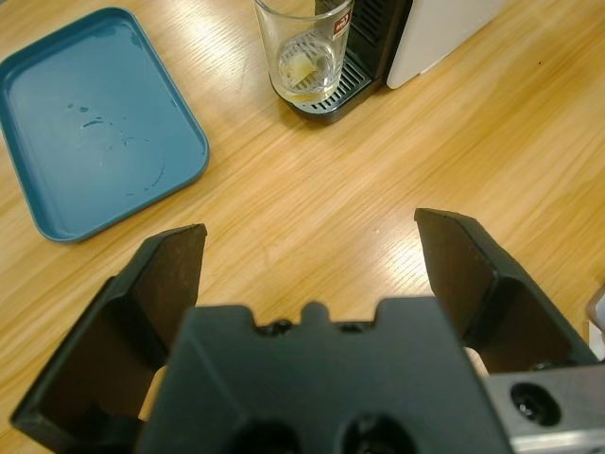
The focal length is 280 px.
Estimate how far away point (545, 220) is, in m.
0.265
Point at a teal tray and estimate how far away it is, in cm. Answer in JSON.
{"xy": [89, 113], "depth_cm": 28.1}
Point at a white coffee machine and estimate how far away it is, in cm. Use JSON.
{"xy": [430, 28], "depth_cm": 23.5}
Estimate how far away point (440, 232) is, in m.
0.104
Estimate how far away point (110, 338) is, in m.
0.071
